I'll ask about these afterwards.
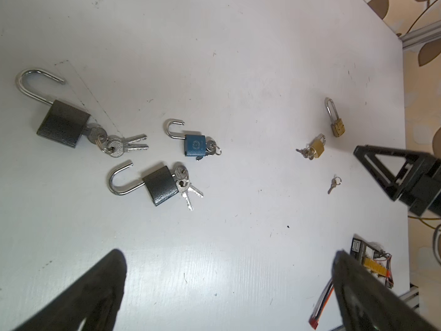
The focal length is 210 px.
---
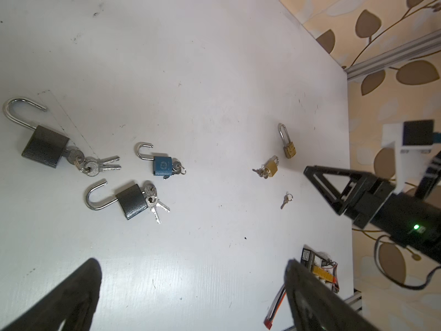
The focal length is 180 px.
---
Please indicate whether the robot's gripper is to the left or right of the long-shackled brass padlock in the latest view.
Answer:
left
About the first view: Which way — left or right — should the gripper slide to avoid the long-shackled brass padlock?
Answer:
left
